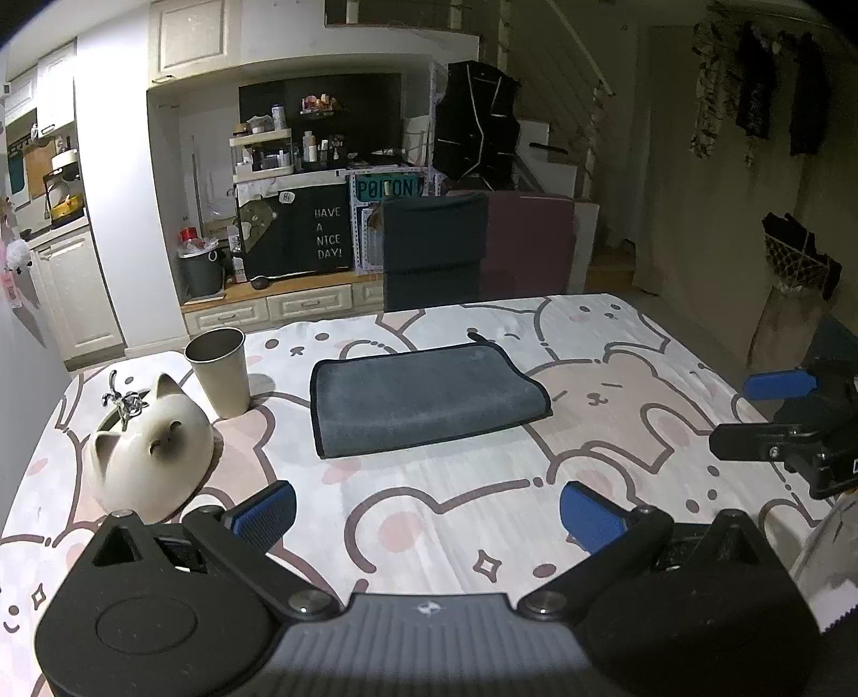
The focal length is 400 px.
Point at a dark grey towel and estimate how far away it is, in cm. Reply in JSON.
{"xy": [424, 397], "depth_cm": 53.5}
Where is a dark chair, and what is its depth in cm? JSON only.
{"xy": [433, 251], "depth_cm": 130.3}
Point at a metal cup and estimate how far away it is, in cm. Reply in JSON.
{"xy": [220, 369], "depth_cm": 45.0}
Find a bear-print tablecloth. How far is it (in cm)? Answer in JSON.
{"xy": [617, 408], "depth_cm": 54.0}
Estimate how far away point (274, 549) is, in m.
0.356
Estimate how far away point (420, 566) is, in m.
0.352
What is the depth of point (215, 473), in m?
0.427
